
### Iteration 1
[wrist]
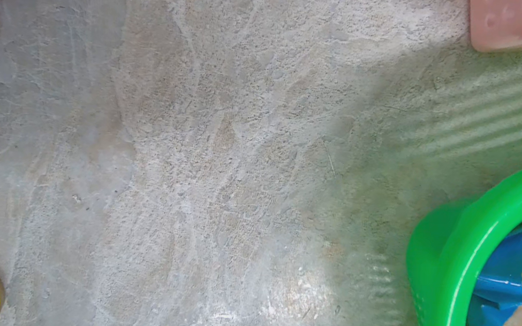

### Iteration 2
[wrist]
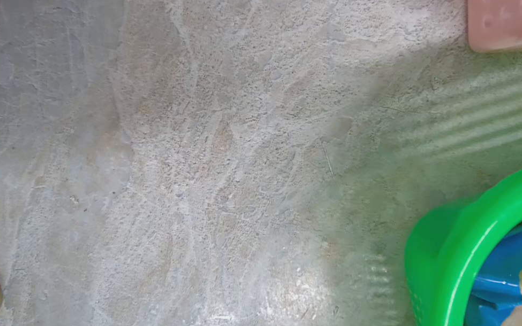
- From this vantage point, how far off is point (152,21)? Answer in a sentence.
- Point (152,21) sits about 212 mm away.
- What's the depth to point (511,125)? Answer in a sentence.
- It's roughly 232 mm from the lens.
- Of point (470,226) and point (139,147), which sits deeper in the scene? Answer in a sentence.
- I think point (139,147).
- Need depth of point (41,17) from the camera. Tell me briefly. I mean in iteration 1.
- Depth: 208 mm.
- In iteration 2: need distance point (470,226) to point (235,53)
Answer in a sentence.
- It comes to 152 mm.
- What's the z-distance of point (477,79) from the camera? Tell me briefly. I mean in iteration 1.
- 227 mm or so.
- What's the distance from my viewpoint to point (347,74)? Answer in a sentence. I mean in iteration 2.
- The depth is 222 mm.
